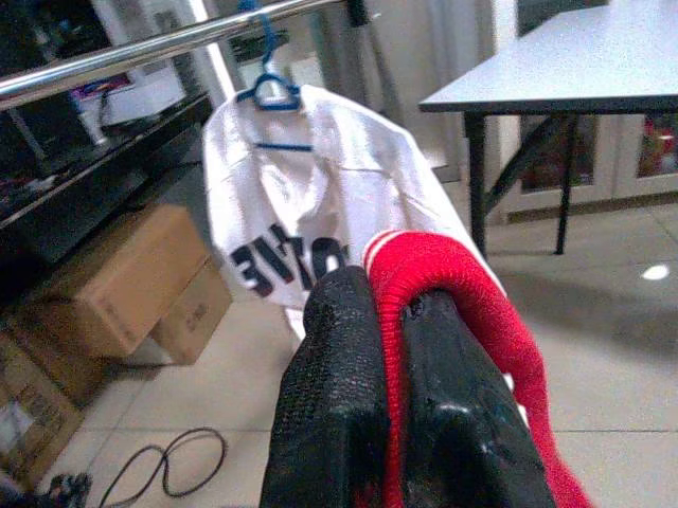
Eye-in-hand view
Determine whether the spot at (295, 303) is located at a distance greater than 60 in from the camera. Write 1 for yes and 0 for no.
0

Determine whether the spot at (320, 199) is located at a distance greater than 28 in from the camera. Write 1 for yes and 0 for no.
0

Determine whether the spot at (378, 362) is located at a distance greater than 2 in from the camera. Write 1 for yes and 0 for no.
1

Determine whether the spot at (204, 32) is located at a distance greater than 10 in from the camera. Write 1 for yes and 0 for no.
1

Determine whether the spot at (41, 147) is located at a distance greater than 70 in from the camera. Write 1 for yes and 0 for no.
0

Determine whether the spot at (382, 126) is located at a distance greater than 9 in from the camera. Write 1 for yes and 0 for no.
1

